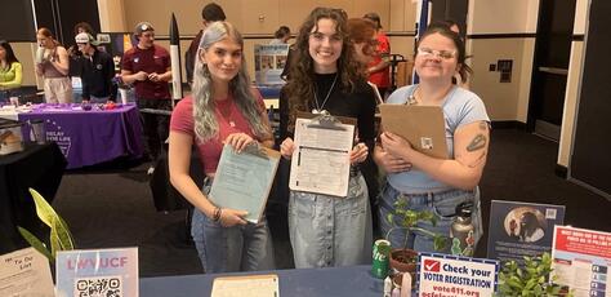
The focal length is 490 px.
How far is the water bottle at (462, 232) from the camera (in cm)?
124.1
